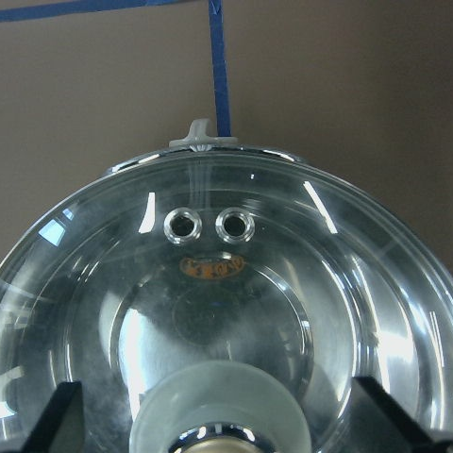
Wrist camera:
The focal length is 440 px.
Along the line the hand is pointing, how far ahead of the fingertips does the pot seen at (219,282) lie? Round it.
Around 10 cm.
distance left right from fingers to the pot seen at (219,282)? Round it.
1 cm to the right.
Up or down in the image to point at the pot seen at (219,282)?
Up.
